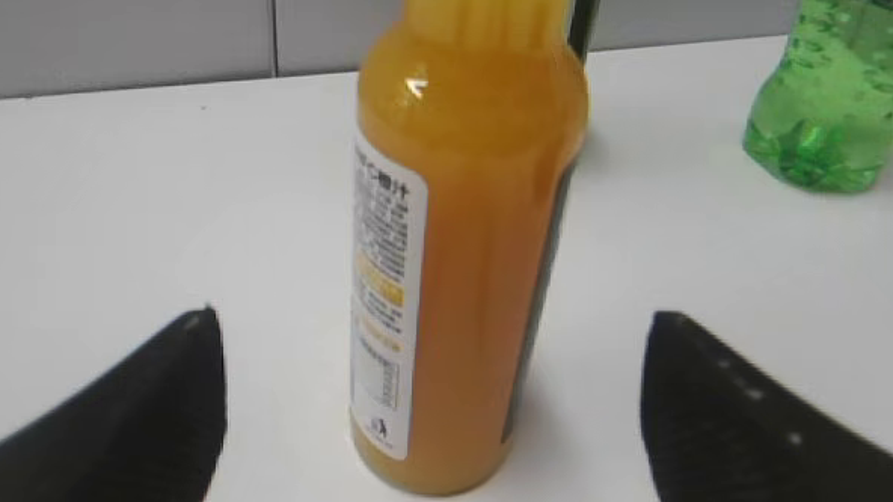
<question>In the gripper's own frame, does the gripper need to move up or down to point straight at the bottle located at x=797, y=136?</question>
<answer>Move down.</answer>
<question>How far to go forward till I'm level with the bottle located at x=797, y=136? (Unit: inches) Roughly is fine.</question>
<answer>About 9 in, forward only.</answer>
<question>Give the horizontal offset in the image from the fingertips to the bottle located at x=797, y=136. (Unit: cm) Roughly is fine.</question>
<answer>Around 17 cm right.</answer>
